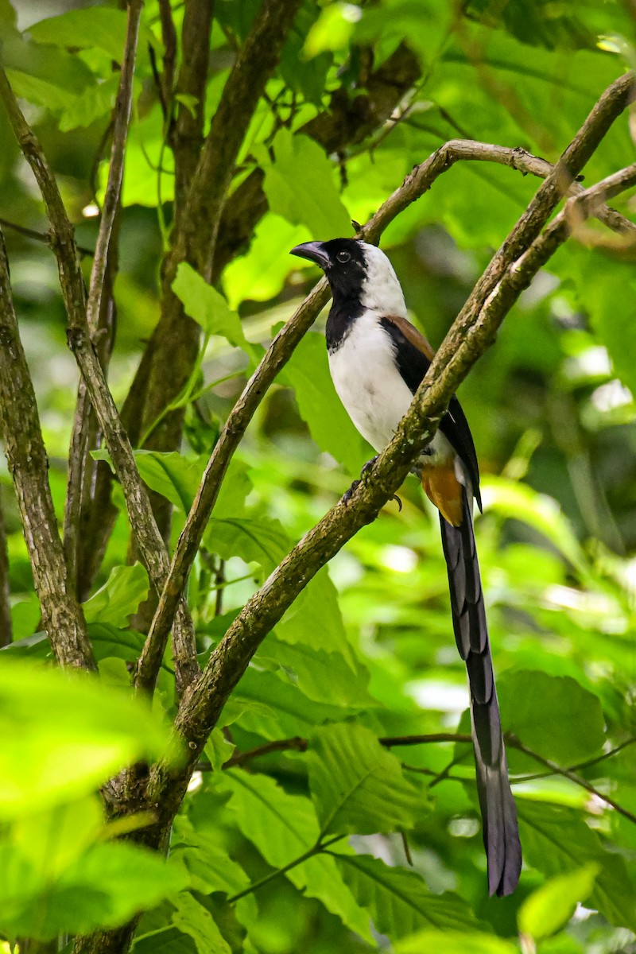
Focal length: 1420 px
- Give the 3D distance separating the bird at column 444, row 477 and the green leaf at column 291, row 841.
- Approx. 269mm.
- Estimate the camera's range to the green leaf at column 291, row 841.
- Approx. 843mm.
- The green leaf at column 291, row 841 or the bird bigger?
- The bird.
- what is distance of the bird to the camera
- Approx. 965mm.
